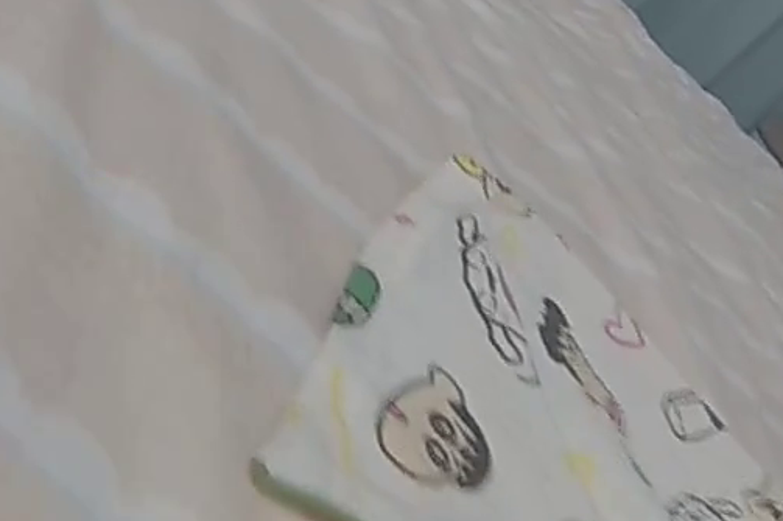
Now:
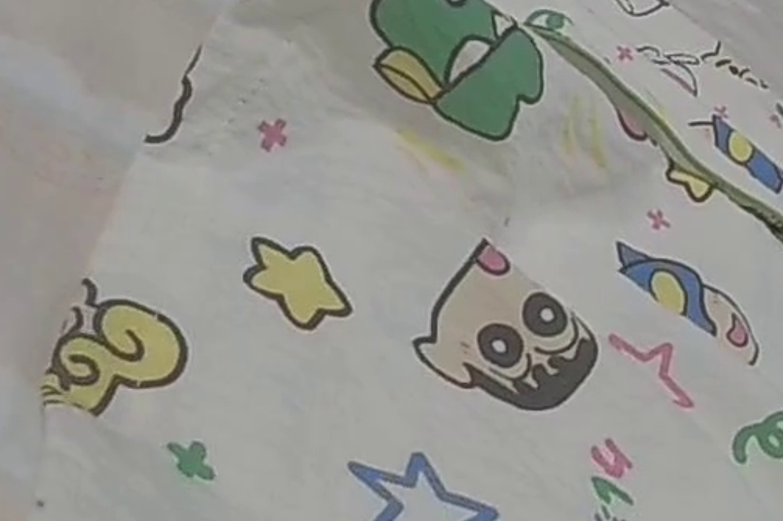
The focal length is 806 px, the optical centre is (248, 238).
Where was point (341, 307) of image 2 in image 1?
out of view
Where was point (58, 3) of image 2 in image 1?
out of view
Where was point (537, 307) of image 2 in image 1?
out of view
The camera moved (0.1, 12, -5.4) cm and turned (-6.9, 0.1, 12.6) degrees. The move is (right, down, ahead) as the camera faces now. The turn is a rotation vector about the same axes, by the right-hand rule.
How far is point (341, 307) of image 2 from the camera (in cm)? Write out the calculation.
In image 1: out of view, so can't triangulate
Estimated depth ~ 15.7 cm
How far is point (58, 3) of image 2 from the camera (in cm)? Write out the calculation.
In image 1: out of view, so can't triangulate
Estimated depth ~ 18.9 cm
